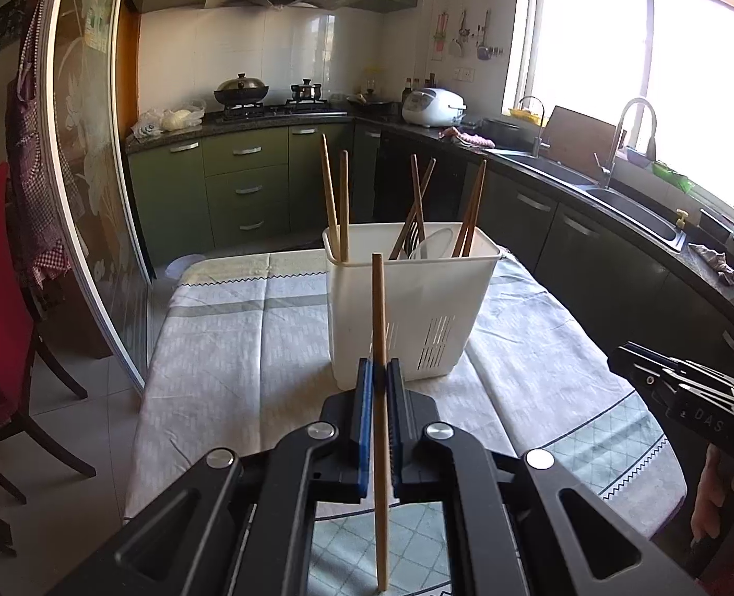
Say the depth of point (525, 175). ~88.1 centimeters
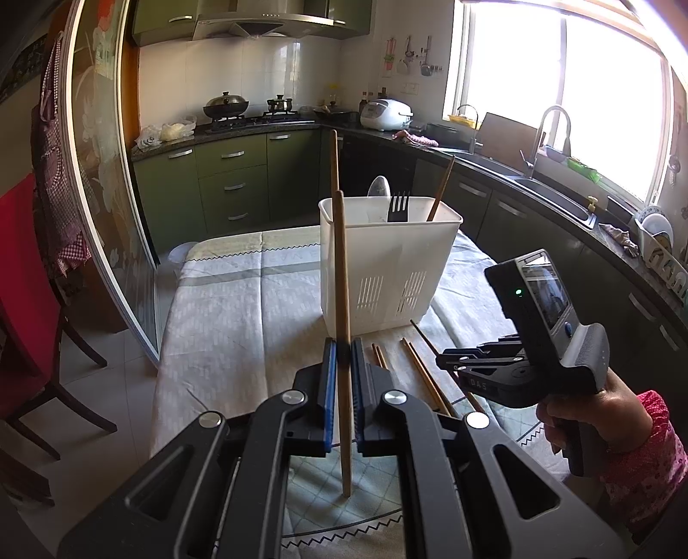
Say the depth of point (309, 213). ~202.6 centimeters
